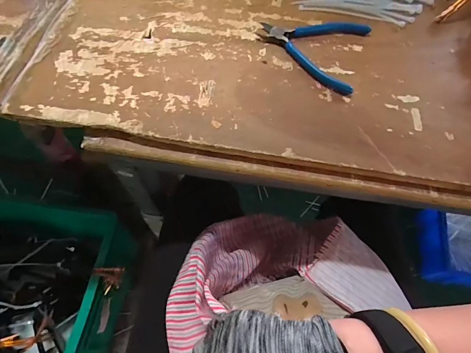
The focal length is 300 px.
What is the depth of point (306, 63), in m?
0.39
